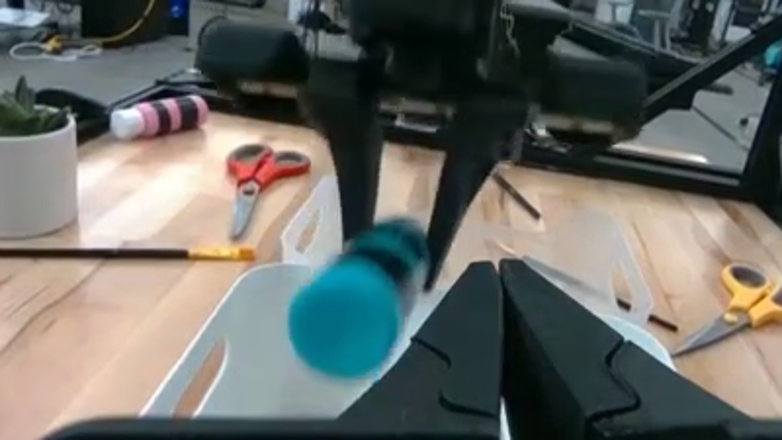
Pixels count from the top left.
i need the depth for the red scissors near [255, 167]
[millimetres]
604mm.
